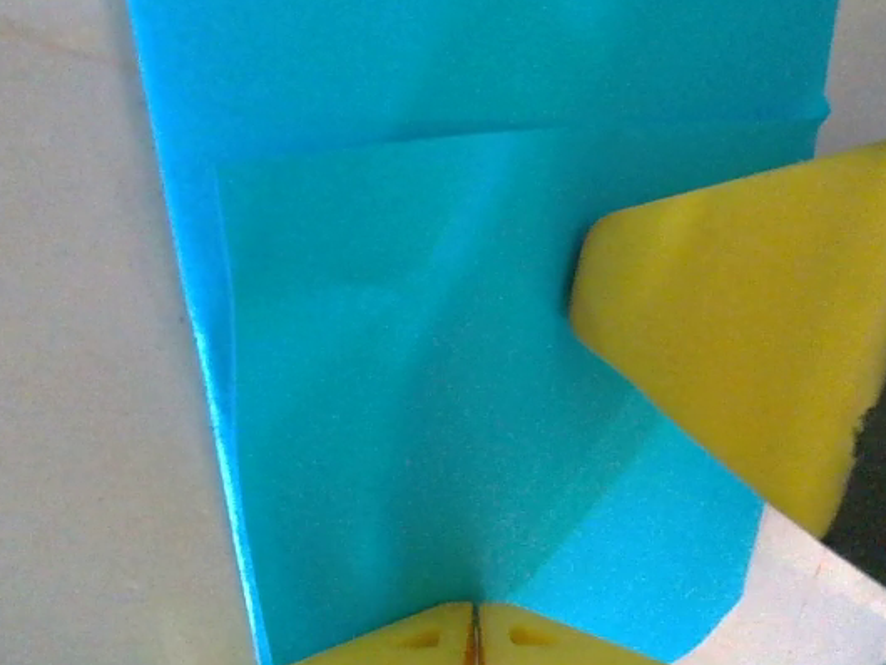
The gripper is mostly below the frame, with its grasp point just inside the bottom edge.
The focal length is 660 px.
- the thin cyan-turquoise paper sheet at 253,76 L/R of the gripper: left
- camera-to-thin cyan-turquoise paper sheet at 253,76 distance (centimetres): 5.6
